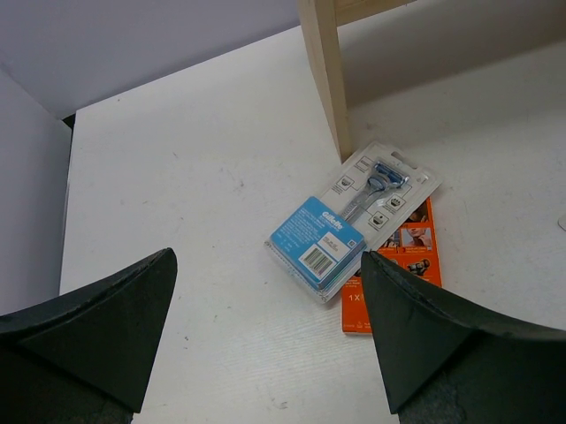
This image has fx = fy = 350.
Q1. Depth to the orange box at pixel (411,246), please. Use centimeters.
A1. 36.2 centimetres

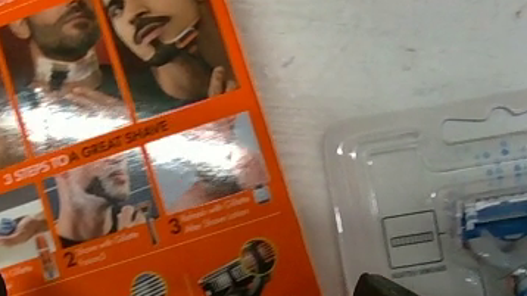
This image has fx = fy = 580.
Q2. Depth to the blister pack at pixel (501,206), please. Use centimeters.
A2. 17.0 centimetres

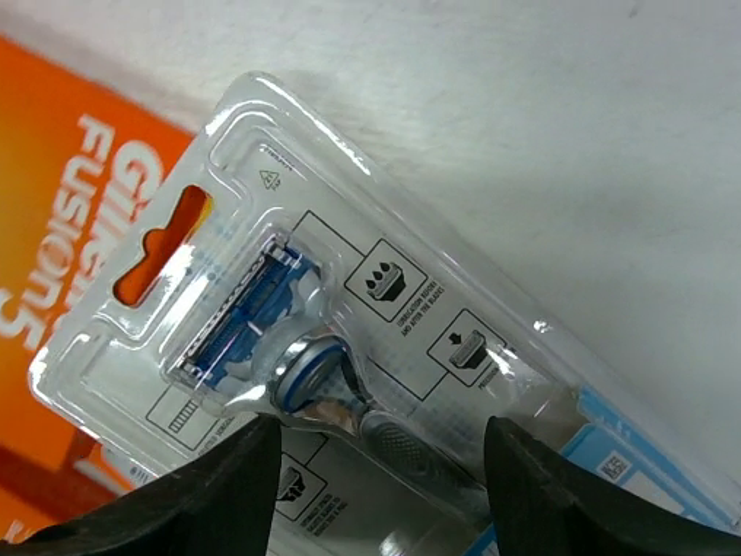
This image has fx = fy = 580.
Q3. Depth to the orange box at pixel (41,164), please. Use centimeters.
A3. 14.3 centimetres

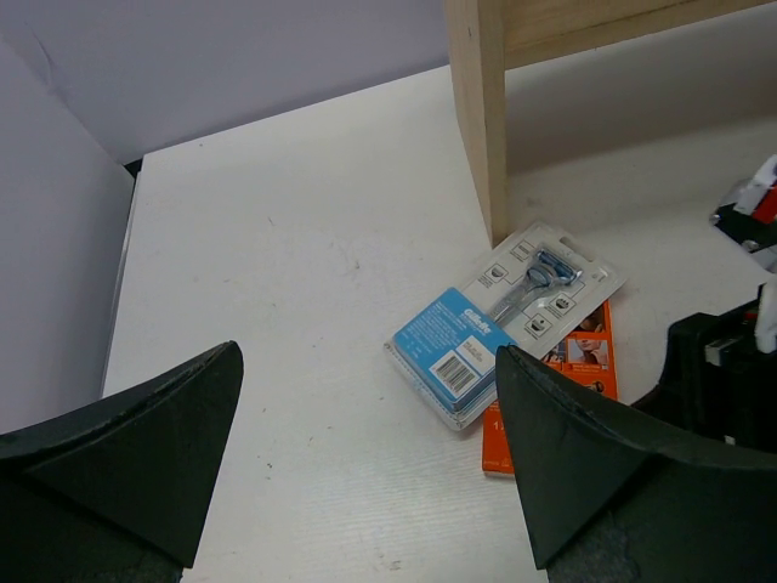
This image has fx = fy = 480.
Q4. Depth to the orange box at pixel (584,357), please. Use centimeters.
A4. 37.5 centimetres

